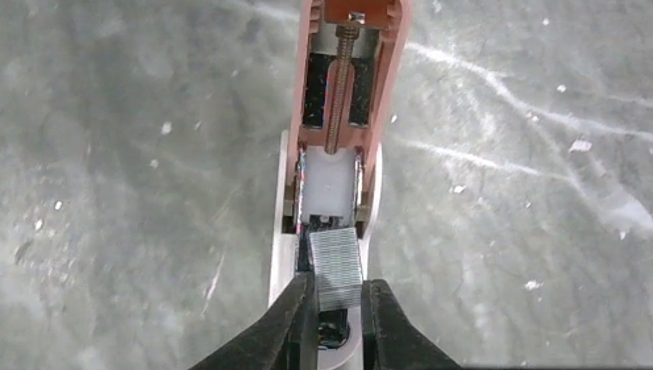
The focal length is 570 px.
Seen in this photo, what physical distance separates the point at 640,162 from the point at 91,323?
17.8cm

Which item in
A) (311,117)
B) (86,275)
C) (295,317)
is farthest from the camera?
(86,275)

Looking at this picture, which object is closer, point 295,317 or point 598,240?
point 295,317

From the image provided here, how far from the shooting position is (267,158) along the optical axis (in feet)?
0.570

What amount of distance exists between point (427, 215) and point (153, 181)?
0.082 meters

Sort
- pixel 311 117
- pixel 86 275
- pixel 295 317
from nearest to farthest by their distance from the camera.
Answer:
1. pixel 295 317
2. pixel 311 117
3. pixel 86 275

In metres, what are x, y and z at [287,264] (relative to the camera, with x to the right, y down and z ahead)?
(-0.011, 0.023, 0.168)

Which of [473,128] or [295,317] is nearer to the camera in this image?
[295,317]

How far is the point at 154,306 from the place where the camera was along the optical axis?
16.4 centimetres

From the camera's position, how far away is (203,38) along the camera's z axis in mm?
178

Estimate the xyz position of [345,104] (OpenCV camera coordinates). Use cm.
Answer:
(0.5, -1.9, 13.9)

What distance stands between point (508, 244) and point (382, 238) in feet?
0.133

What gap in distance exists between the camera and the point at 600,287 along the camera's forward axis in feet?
0.579

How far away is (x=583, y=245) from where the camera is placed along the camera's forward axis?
0.178m

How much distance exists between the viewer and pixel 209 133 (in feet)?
0.569

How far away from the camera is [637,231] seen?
180 mm

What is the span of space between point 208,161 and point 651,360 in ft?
0.502

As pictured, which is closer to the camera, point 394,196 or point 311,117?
point 311,117

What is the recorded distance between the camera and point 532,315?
17.3cm

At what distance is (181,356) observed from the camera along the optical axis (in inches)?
6.41

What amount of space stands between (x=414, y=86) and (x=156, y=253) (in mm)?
93

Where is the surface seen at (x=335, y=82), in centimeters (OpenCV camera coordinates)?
(0.2, -2.3, 13.3)

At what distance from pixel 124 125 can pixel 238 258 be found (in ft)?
0.168
